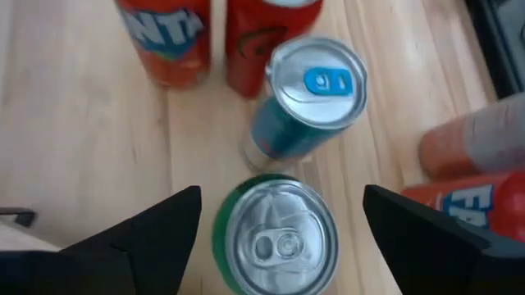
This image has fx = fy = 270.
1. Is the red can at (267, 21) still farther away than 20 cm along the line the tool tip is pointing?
no
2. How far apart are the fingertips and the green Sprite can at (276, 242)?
Approximately 2.4 cm.
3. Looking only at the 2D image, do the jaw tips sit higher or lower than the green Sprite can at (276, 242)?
Higher.
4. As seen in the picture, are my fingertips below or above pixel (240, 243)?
Above.
